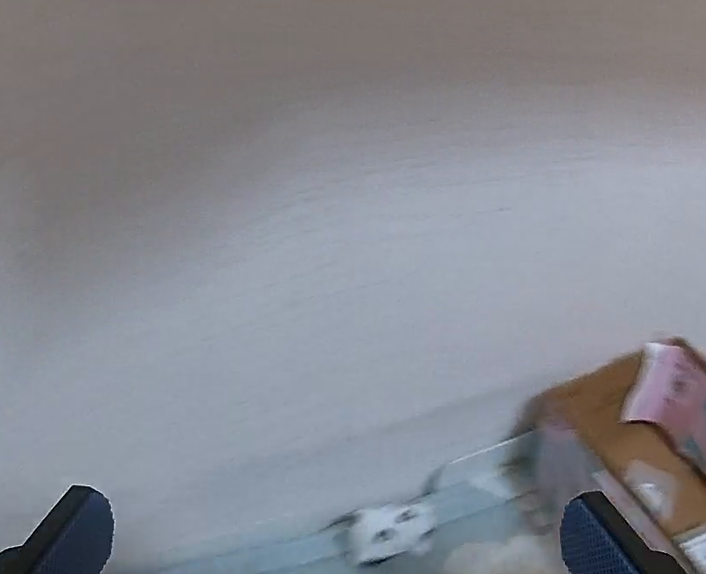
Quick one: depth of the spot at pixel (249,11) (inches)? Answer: 8.7 in
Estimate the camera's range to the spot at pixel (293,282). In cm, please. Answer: 29.4 cm
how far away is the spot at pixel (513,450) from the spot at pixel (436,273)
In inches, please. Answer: 8.2 in
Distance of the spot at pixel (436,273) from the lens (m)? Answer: 0.324 m
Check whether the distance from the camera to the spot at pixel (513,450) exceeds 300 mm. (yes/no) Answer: yes
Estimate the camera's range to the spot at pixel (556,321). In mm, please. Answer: 381 mm
